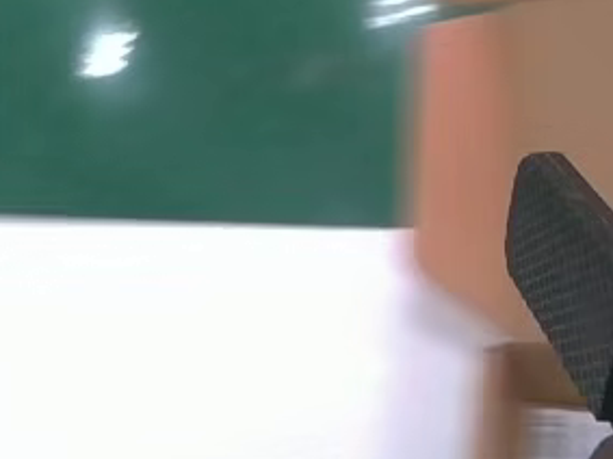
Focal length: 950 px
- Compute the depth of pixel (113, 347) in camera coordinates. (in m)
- 0.578 m
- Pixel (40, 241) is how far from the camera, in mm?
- 646 mm
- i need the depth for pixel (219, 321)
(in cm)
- 56.4 cm
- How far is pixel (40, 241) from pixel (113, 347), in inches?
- 4.5 in
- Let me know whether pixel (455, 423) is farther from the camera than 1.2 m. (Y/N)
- N
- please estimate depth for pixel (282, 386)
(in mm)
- 527 mm
